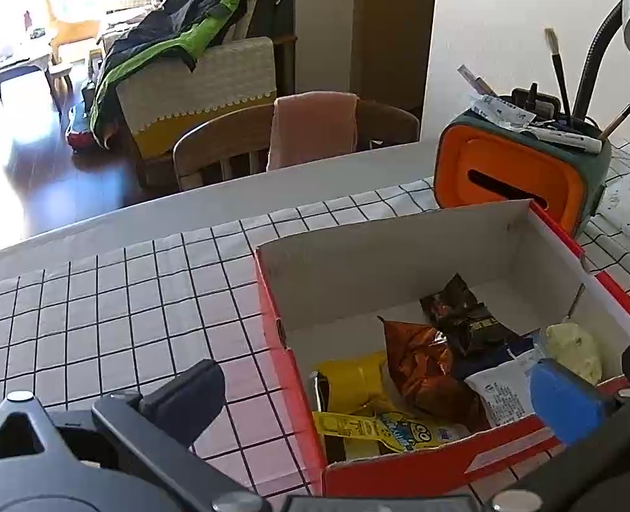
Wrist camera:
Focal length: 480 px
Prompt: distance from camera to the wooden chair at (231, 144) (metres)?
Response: I'd estimate 0.820m.

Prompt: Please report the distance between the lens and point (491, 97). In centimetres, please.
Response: About 53.3cm.

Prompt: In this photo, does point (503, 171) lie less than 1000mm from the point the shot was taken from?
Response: Yes.

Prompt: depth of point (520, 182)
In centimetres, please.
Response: Maybe 48.2cm.

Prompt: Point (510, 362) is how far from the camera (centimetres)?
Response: Estimated at 33.7cm.

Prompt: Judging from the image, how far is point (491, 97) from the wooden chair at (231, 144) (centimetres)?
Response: It's about 46.4cm.

